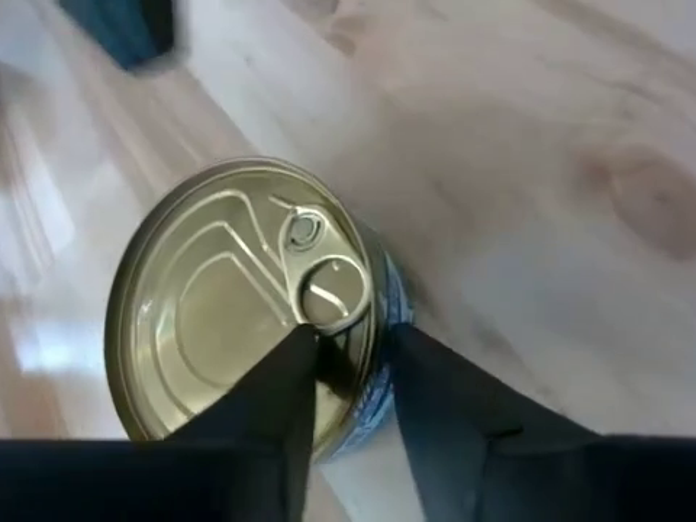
pixel of the gold-lidded tin = (212, 290)
